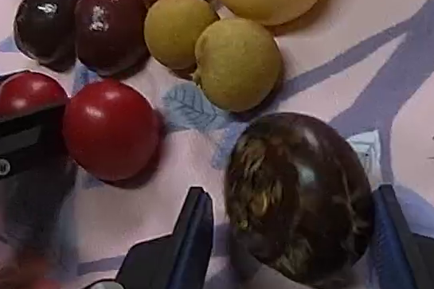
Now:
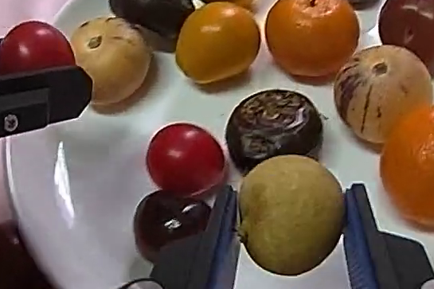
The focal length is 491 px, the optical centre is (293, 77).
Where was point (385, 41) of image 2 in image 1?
out of view
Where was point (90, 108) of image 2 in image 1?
out of view
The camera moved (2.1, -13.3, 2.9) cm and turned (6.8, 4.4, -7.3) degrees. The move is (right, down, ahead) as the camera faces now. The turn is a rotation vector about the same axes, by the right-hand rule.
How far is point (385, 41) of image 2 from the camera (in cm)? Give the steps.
Same point in image 1: out of view, so can't triangulate
Depth ≈ 23.3 cm
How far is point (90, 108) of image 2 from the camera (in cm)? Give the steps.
Same point in image 1: out of view, so can't triangulate
Depth ≈ 24.1 cm
